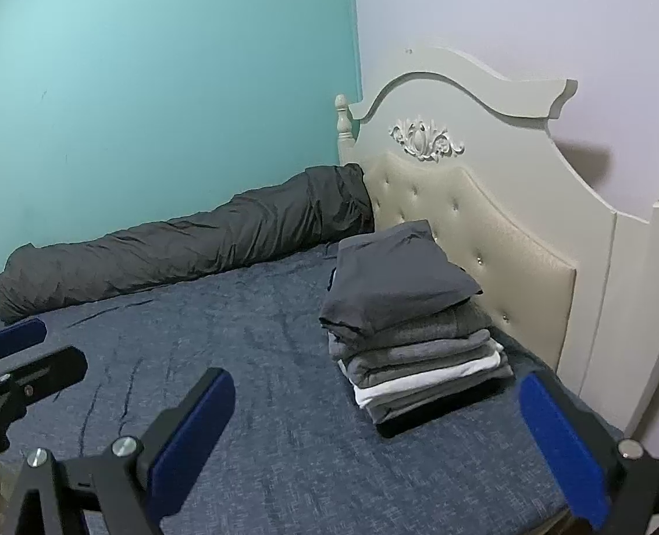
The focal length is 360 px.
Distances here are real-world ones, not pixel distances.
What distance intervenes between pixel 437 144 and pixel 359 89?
0.87 meters

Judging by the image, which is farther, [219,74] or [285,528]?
[219,74]

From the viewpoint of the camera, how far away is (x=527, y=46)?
549mm

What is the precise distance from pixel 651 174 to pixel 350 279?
1.721 feet

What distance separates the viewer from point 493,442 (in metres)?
0.46

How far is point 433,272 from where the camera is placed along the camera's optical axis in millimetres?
551

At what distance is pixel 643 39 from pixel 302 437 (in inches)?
34.61

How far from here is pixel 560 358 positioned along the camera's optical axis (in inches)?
22.21

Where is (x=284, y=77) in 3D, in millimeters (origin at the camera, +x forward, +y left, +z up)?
(1419, 222, 833)

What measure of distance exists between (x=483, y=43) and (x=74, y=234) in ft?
5.85

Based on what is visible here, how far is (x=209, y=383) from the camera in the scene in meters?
0.11

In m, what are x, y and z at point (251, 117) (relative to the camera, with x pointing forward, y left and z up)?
(1.453, 0.356, 0.653)

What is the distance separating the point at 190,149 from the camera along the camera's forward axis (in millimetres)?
1434

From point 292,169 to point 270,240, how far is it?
42.5cm

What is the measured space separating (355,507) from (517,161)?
0.64 meters

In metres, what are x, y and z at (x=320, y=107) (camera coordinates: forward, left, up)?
(1.504, 0.058, 0.719)

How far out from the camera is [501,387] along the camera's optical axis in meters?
0.56

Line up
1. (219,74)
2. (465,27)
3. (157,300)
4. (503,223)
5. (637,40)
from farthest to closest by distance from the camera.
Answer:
1. (219,74)
2. (157,300)
3. (465,27)
4. (503,223)
5. (637,40)

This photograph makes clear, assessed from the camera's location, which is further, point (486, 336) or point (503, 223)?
point (503, 223)

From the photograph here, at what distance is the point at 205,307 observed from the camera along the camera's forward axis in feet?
3.67

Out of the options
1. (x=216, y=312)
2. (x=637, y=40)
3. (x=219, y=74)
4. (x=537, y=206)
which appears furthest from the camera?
(x=219, y=74)

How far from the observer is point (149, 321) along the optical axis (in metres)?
1.07

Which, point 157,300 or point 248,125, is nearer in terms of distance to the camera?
point 157,300
